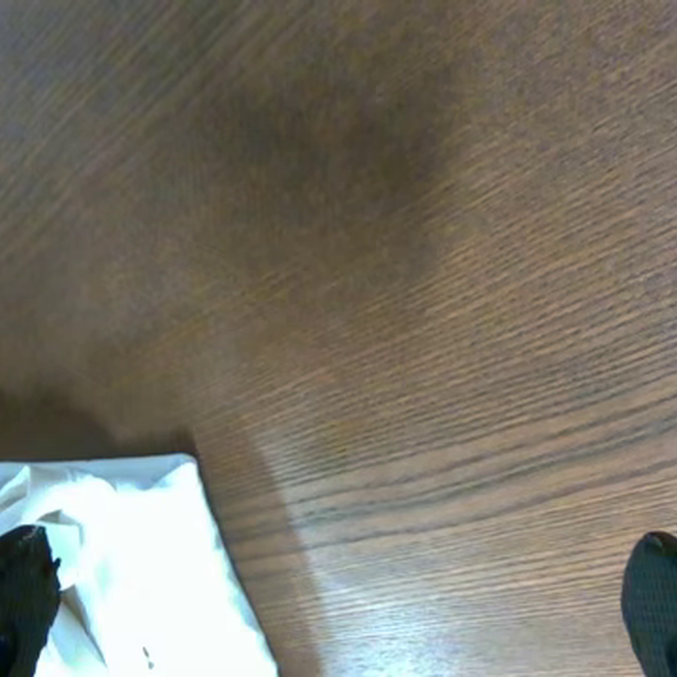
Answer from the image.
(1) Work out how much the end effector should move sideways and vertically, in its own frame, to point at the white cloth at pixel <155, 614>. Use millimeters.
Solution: 85 to the left, 157 down
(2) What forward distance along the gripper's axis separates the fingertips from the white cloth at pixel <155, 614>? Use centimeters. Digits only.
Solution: 12.5
